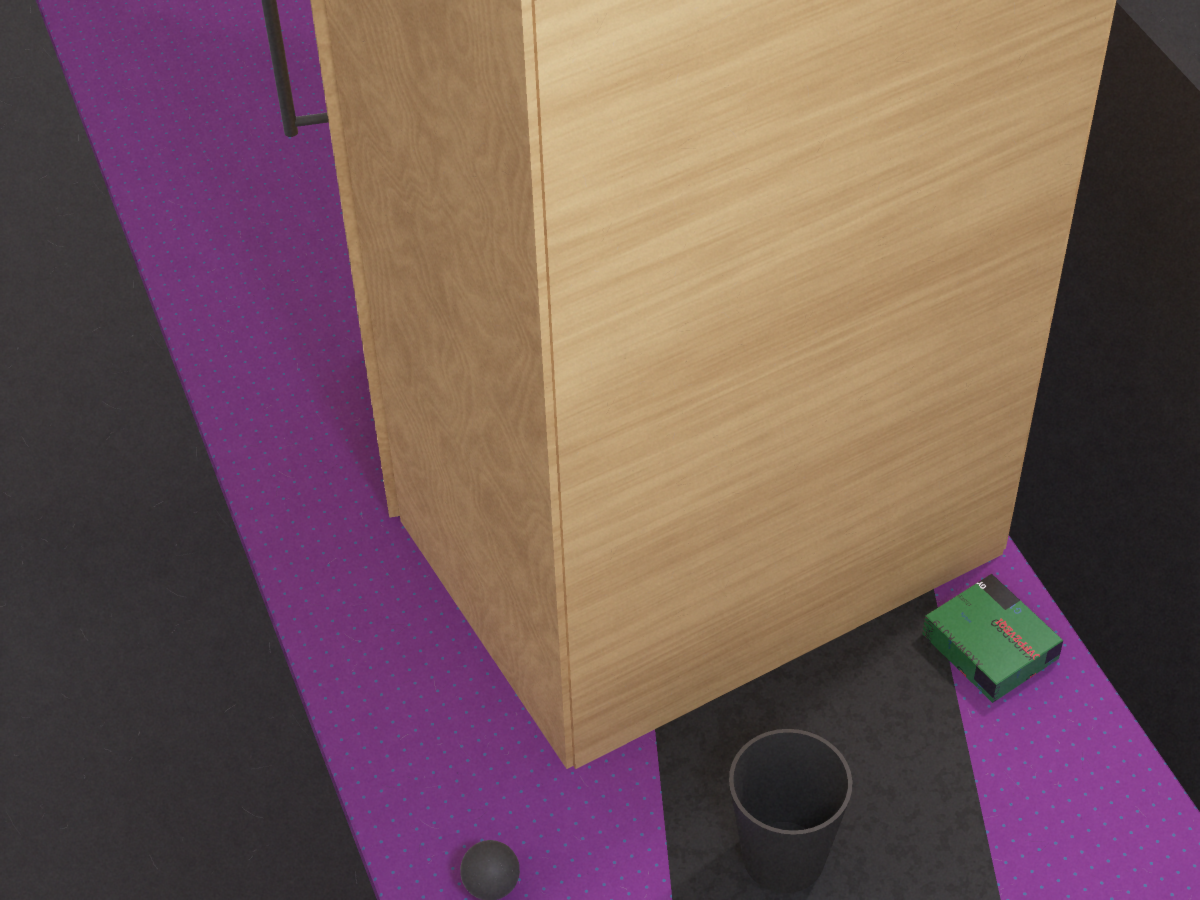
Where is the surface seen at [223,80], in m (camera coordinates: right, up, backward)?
(-0.381, 0.374, -2.143)

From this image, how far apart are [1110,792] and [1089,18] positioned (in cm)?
59.3

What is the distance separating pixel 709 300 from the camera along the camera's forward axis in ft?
4.26

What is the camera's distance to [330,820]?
95.53 inches

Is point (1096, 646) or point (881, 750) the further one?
point (1096, 646)

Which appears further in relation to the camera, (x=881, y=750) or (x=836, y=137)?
(x=881, y=750)

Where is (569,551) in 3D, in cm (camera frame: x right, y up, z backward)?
(-2.0, -6.7, -140.1)

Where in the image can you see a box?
[992, 637]

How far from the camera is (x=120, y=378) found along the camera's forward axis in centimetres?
288.9

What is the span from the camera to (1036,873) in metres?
1.53

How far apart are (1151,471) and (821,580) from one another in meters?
0.60

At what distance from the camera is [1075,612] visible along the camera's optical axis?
7.643 ft

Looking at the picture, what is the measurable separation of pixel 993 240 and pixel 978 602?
1.180ft

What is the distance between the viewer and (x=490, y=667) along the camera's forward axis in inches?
65.43

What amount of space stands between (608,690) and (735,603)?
0.11 metres

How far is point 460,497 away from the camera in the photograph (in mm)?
1557

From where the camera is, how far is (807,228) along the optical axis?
1301mm

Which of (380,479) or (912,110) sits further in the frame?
(380,479)

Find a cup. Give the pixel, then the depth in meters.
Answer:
[788, 798], 1.542 meters
